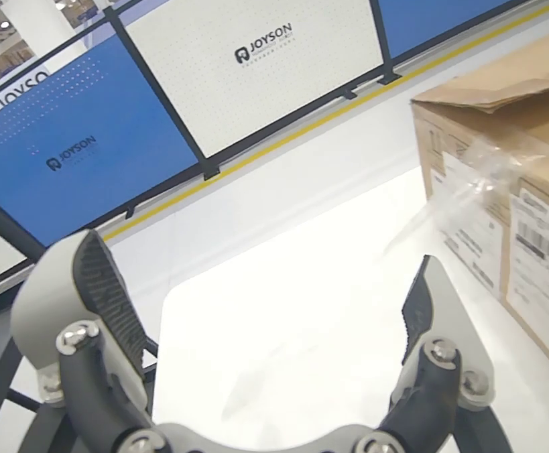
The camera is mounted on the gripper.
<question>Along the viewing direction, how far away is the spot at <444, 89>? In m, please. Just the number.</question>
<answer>0.276</answer>
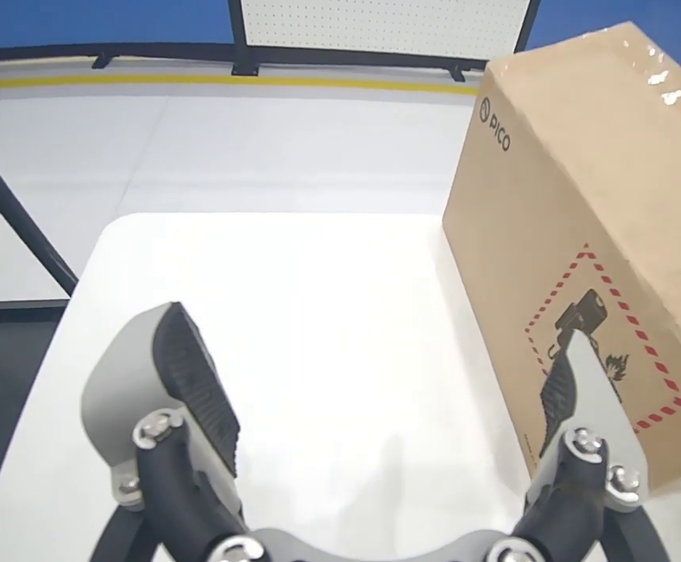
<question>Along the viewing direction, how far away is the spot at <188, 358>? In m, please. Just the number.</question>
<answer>0.104</answer>
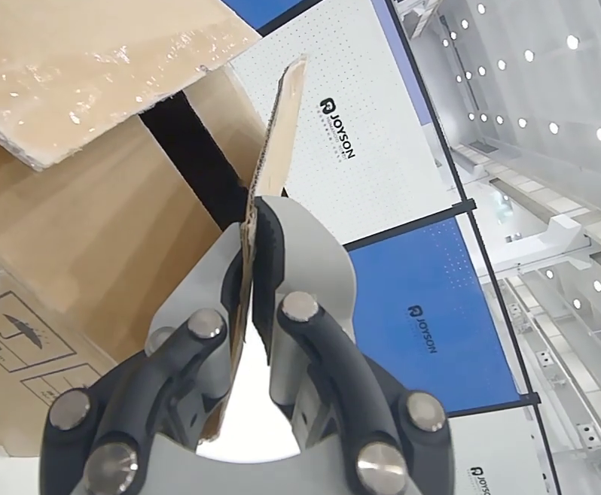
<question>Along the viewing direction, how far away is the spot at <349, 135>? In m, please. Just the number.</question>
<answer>2.344</answer>
